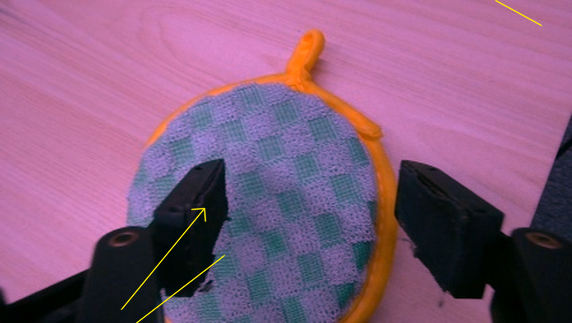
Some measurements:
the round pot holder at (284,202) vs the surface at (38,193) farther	The surface at (38,193).
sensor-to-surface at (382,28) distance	15 centimetres.
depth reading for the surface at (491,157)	13 centimetres.
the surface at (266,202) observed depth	11 centimetres.
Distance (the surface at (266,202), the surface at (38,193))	14 centimetres.
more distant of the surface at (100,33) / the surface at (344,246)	The surface at (100,33).
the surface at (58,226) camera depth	15 centimetres.
